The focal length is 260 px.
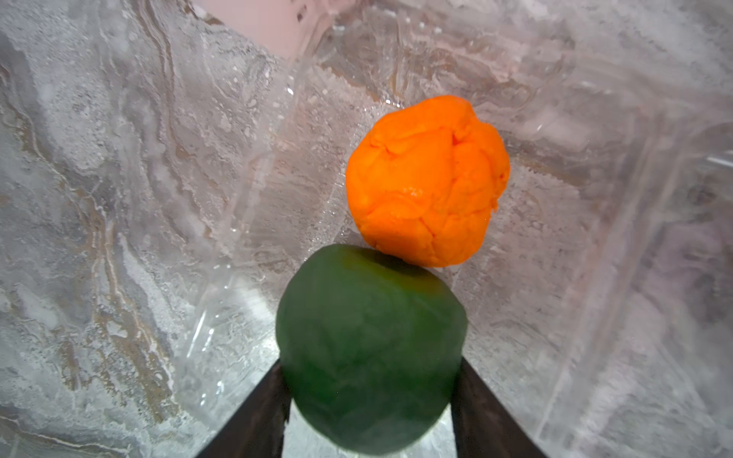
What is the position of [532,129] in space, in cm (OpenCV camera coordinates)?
(9.1, -4.8, 14.1)

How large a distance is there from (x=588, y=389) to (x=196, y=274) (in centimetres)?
23.2

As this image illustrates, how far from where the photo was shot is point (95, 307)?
0.170 meters

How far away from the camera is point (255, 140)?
6.26 inches

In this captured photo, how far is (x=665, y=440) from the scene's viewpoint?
131mm

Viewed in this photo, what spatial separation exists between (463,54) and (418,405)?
6.33 inches

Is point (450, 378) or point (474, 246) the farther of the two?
point (474, 246)

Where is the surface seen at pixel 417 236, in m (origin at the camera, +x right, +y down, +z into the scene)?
(0.018, 0.004, 0.091)

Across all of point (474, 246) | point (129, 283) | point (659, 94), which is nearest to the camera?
point (474, 246)

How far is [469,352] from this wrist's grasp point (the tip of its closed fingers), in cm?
7.5

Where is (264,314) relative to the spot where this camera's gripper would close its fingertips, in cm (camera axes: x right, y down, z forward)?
(-6.2, 0.0, 6.1)

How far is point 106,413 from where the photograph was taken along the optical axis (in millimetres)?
168

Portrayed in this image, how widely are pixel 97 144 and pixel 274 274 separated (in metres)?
0.147

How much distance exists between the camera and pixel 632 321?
13.4 cm

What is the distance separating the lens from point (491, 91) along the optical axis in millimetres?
144

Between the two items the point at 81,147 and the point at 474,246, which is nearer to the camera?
the point at 474,246

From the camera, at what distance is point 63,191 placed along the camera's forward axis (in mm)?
174

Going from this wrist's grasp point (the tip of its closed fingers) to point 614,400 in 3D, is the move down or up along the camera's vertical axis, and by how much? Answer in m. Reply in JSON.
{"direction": "down", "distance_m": 0.035}

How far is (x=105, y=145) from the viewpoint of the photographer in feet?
0.560

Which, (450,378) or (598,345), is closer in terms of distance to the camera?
(450,378)

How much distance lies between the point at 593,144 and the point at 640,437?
0.144m

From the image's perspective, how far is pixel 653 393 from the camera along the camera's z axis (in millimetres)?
132

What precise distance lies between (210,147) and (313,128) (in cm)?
6.7

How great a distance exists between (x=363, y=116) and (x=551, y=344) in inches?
6.19

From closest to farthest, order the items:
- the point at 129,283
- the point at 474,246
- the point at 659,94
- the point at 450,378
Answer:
the point at 450,378 → the point at 474,246 → the point at 659,94 → the point at 129,283

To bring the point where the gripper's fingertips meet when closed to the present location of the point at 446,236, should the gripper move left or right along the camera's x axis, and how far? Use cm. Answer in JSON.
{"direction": "right", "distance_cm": 2.8}

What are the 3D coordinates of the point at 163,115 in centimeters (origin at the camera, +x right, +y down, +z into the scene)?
(-13.1, -6.6, 16.6)
